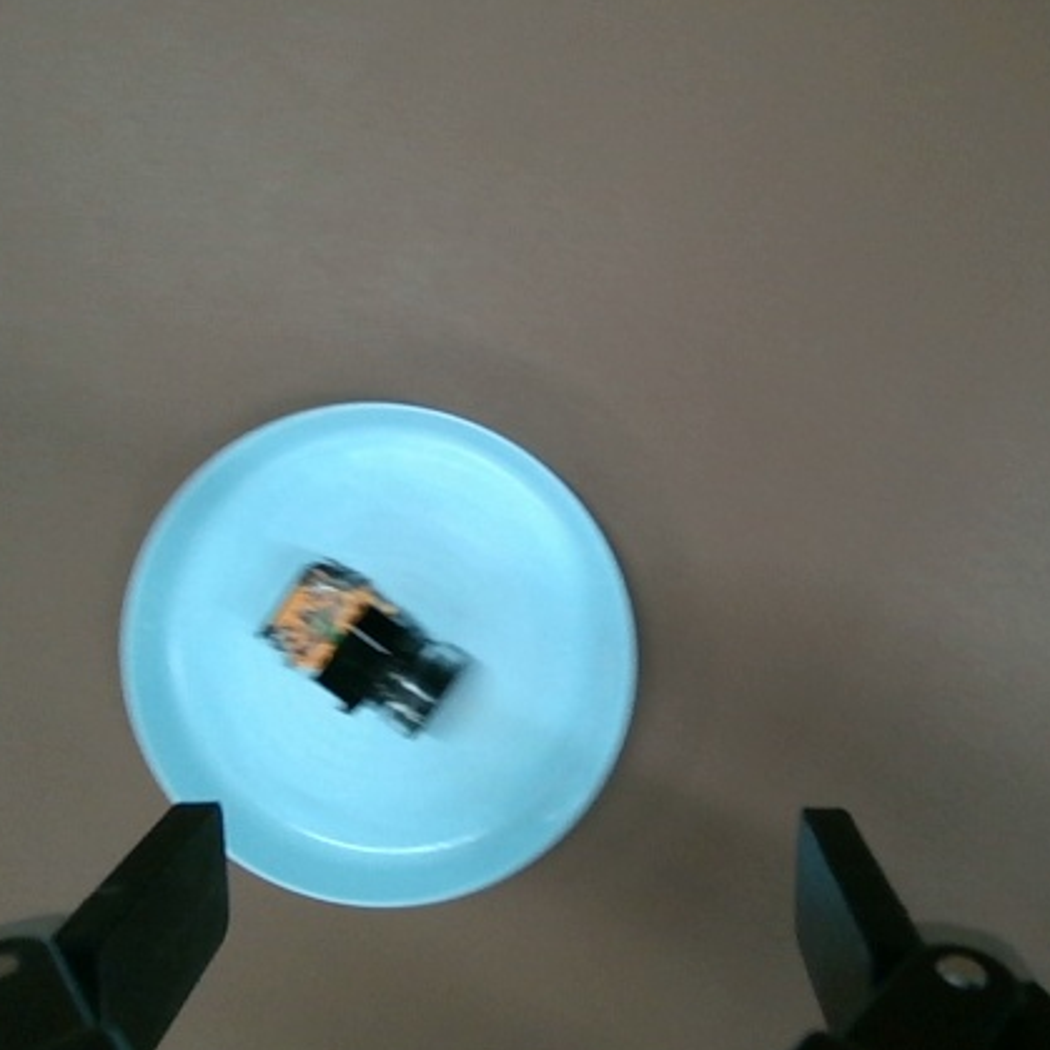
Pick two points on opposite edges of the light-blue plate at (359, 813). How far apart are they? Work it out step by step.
Physical span ≈ 19.0 cm
Opposite edges: (197, 471), (563, 836)
Span in pixels = √((563 − 197)² + (836 − 471)²) = 517 px
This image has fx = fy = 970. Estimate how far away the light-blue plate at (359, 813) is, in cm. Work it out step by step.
Depth = focal length × physical span ÷ span in pixels = 970 × 19.0 ÷ 517 = 35.6 cm
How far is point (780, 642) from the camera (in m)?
0.37
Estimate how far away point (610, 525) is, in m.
0.37
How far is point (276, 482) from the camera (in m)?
0.36
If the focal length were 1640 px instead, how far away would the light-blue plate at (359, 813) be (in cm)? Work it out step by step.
Depth = focal length × physical span ÷ span in pixels = 1640 × 19.0 ÷ 517 = 60.3 cm
